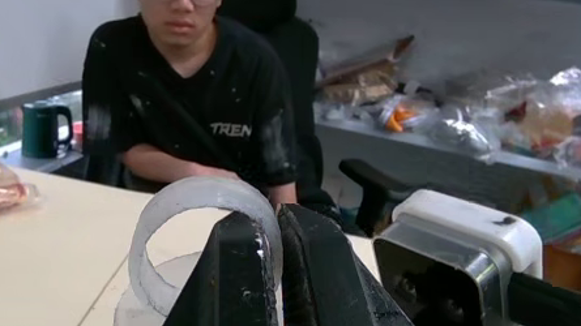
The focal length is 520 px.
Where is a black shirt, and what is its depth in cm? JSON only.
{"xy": [225, 118], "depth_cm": 98.5}
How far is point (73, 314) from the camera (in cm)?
44.5
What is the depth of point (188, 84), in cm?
96.5
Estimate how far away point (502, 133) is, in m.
1.399
